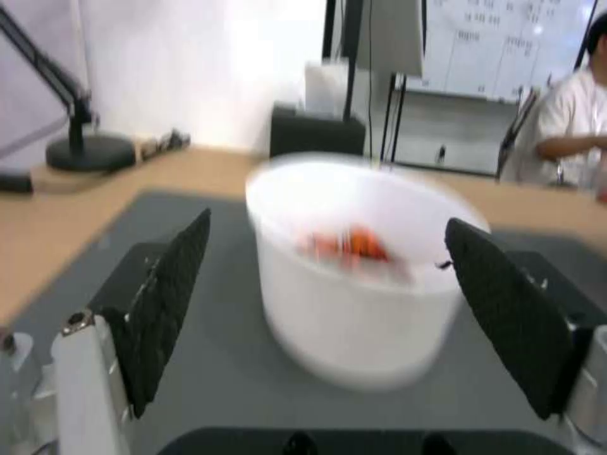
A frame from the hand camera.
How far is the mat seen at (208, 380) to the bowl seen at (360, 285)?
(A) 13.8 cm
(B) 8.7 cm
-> A
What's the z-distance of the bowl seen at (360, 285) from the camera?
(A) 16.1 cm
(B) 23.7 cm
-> B
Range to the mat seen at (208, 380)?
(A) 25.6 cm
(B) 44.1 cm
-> A
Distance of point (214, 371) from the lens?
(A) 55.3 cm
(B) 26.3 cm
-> B
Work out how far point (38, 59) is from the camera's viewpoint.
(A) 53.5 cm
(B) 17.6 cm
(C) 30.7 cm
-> A
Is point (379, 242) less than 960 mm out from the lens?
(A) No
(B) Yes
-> B
